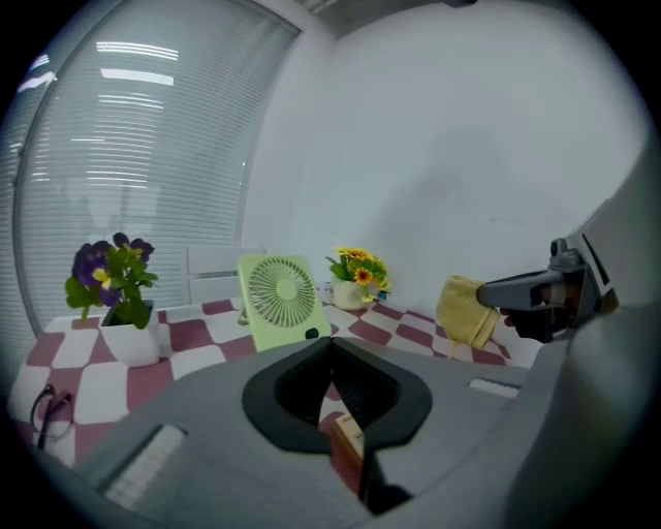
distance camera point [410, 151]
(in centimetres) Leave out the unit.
41.3
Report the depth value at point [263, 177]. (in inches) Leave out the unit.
25.3
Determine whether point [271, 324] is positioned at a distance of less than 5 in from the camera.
no
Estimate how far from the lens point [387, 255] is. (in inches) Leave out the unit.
19.2
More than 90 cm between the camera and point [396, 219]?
no
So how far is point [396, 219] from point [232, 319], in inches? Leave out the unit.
20.0
